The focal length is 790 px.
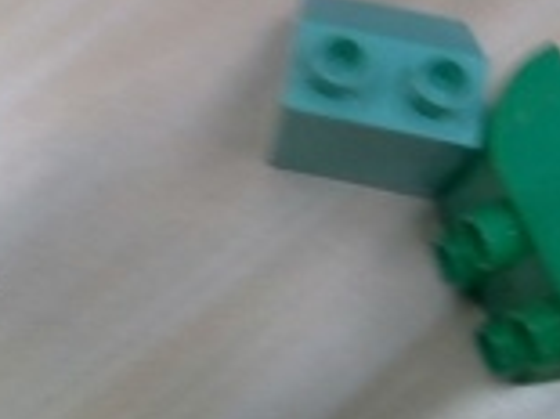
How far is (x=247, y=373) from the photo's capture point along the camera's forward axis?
0.457 ft

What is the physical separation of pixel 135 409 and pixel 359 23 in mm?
75

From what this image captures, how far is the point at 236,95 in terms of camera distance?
0.502 ft

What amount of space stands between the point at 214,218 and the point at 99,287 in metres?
0.024

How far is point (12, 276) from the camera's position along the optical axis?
141mm

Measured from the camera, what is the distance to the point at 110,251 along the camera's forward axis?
0.470 feet

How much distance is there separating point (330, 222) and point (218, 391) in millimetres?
36

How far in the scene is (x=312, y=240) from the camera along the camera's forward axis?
147 mm

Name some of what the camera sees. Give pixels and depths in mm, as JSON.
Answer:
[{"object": "teal brick", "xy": [384, 92], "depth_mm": 124}, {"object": "green sloped brick", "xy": [554, 222], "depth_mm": 118}]

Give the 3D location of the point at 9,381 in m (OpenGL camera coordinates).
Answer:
(-0.046, -0.029, -0.136)

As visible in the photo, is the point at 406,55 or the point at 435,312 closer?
the point at 406,55

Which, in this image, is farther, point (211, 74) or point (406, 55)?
point (211, 74)

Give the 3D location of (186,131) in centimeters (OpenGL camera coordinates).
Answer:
(-1.8, 1.5, -15.0)

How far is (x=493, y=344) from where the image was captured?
0.439ft

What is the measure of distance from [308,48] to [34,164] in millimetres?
59

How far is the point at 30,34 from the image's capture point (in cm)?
15.3

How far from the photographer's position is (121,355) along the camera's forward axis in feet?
0.455
